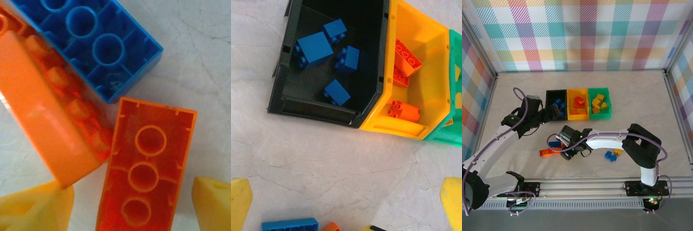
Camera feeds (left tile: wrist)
find the forward offset of the upturned blue brick seen at <92, 43> from the fingertips along the gripper's pointing direction 0.022 m
Which way should the end effector shift to line up with the upturned blue brick seen at <92, 43>, left or right? Left
What lateral offset separates the upturned orange brick seen at <146, 173> from the gripper's fingertips? 0.006 m to the right
